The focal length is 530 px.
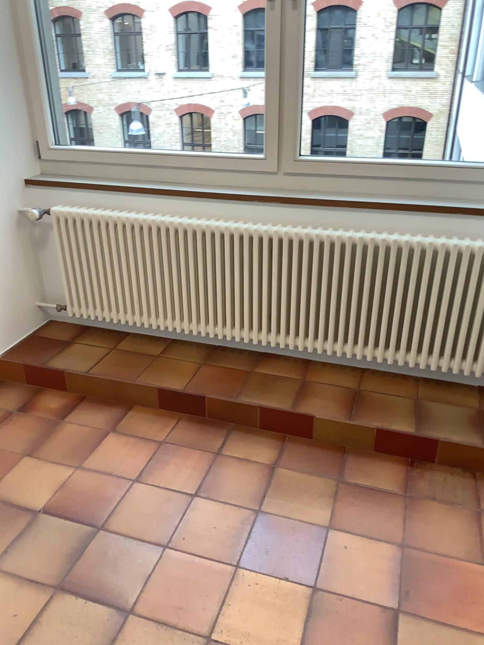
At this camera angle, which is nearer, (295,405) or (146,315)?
(295,405)

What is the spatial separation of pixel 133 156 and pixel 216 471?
1605mm

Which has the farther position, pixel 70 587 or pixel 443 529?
pixel 443 529

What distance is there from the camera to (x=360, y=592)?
5.36 feet

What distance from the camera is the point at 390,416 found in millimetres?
2252

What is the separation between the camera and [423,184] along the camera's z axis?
7.44 feet

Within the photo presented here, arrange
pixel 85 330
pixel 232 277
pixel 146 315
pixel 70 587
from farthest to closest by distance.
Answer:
pixel 85 330, pixel 146 315, pixel 232 277, pixel 70 587

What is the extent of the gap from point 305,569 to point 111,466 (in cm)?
88

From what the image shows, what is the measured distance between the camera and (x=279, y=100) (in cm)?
230

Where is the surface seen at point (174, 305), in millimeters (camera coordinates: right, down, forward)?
(-339, -54, 2705)

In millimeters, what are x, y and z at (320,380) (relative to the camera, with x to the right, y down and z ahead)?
(372, 306, 2514)

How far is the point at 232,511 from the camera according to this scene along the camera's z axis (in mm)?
1933

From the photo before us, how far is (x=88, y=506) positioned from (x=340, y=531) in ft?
2.97

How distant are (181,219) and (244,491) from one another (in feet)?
4.07

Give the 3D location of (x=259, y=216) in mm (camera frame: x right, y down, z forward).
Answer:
(85, -449, 2430)

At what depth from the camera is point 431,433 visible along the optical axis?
7.02ft

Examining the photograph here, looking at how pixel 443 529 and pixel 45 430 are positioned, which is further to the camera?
pixel 45 430

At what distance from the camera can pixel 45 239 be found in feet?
9.47

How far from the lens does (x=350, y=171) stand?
93.4 inches

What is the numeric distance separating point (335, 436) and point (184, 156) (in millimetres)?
1511

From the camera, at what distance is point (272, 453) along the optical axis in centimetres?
222

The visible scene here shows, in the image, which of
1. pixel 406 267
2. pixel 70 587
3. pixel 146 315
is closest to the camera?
pixel 70 587

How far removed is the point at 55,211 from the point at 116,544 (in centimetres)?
167
